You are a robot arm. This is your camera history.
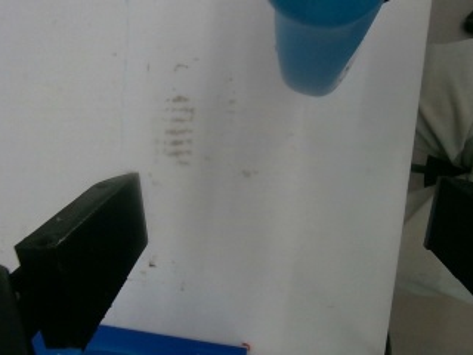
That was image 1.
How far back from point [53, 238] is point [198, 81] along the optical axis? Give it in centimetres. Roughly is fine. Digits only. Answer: 26
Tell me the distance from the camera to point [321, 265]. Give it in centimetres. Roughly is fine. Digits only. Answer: 32
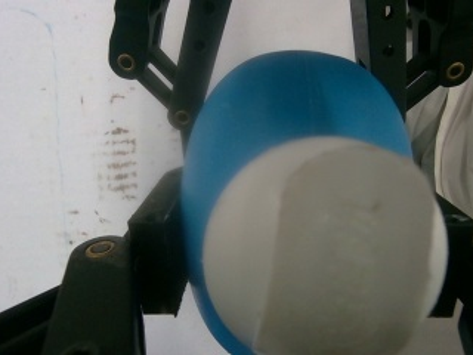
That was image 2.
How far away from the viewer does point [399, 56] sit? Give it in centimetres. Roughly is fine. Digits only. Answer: 9
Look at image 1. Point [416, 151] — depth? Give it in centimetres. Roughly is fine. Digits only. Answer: 48
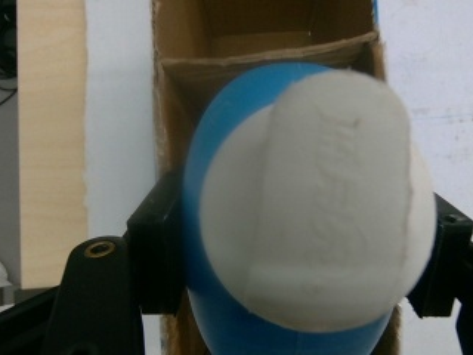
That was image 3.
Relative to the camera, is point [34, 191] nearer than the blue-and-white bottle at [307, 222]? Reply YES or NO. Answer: NO
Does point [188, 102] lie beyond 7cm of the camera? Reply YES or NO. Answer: YES
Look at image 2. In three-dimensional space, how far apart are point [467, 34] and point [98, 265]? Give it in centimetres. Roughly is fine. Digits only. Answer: 11
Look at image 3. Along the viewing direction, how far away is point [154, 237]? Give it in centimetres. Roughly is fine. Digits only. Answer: 7
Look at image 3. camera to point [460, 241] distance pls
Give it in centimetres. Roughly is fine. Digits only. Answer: 7
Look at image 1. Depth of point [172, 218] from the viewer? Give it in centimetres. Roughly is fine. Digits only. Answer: 34
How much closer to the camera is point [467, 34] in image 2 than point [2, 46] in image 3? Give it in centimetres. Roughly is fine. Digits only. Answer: 88
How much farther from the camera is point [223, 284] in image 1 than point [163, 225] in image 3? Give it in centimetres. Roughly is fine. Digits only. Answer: 27
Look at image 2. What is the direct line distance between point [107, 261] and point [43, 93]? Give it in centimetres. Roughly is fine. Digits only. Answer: 32
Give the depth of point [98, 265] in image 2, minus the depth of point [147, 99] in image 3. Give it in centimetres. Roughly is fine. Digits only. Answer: -24
